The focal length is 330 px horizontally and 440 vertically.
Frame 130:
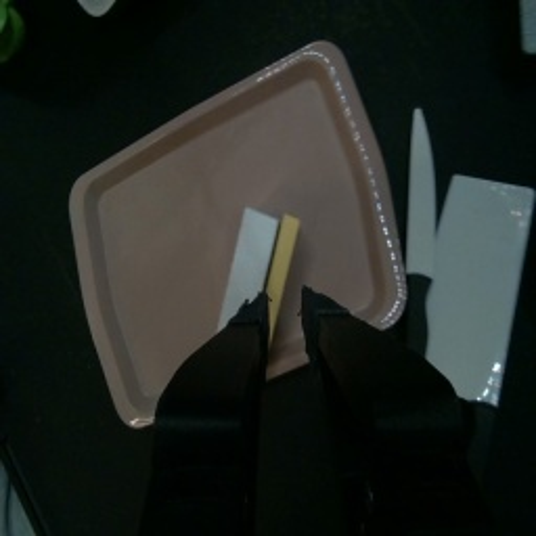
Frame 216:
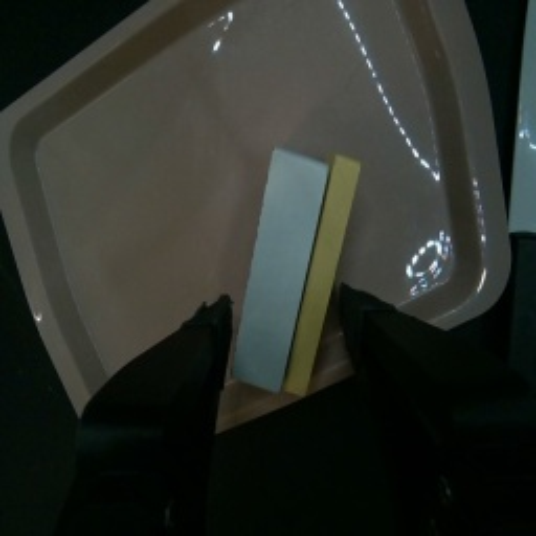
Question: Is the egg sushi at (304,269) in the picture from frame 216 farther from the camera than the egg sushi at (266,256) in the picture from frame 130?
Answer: No.

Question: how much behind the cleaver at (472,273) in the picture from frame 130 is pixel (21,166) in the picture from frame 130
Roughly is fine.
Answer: 6 cm.

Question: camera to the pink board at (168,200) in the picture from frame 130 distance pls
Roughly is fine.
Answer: 24 cm.

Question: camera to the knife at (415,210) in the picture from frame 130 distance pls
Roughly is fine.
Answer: 21 cm.

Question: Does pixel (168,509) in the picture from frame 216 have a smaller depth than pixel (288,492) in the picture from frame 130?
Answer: Yes.

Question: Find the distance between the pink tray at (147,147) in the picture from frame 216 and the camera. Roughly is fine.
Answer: 16 cm.

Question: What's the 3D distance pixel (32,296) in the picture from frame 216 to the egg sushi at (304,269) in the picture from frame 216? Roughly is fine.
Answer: 14 cm.

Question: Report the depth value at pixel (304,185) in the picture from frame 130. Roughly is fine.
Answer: 22 cm.

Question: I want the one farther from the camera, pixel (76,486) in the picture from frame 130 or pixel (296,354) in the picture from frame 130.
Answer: Pixel (76,486) in the picture from frame 130.

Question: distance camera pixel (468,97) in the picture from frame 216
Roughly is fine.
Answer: 13 cm.

